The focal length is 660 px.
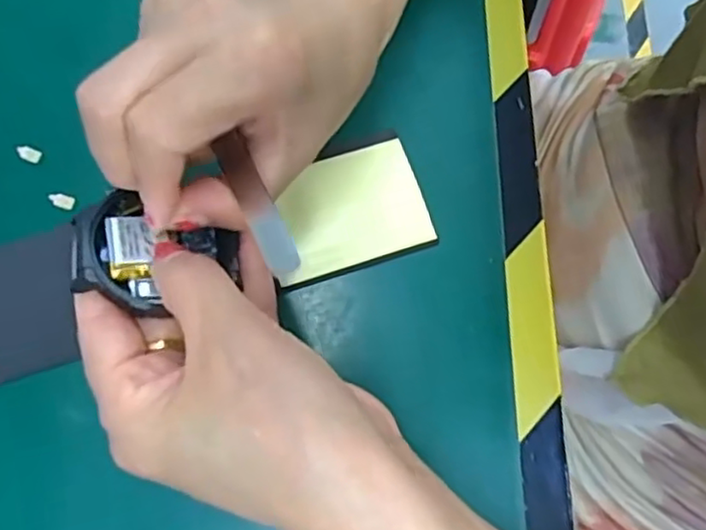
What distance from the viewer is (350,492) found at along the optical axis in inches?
6.90

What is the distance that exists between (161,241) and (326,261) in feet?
0.268

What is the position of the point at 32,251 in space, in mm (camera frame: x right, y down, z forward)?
(-136, -6, 282)

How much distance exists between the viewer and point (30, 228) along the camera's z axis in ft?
0.936

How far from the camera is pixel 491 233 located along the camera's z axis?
0.288 m

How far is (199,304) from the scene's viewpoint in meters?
0.191

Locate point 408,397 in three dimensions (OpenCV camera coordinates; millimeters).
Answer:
(23, 54, 272)

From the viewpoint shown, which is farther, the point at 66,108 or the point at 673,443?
the point at 673,443

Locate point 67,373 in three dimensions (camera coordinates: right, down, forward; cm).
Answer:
(-11.7, 4.4, 27.0)

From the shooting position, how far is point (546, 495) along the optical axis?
0.837 ft

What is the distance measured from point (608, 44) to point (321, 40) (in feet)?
3.615

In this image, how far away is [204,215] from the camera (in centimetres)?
21.8

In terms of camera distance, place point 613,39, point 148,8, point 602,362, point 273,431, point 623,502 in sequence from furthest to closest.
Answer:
point 613,39 > point 623,502 > point 602,362 > point 148,8 > point 273,431

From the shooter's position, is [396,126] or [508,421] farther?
[396,126]

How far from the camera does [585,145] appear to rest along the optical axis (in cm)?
42.0

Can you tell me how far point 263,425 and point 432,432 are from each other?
109mm

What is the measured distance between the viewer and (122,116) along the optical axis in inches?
7.59

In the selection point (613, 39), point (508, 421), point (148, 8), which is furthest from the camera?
point (613, 39)

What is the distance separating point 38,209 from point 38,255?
0.022 metres

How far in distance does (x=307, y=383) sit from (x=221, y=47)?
0.322 ft

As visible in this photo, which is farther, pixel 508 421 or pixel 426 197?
pixel 426 197

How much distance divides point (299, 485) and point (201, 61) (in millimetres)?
121

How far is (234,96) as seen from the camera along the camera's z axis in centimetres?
19.1
